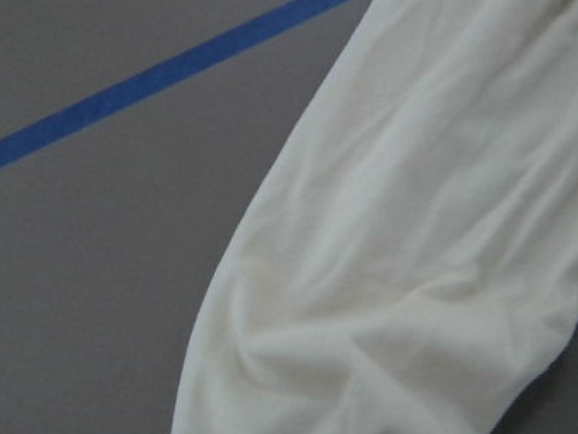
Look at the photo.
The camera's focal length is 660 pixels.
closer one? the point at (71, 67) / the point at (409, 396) point at (409, 396)
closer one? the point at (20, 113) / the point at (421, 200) point at (421, 200)
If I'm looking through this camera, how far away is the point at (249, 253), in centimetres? 20
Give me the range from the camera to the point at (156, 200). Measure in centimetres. 21
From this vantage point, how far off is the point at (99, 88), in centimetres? 22
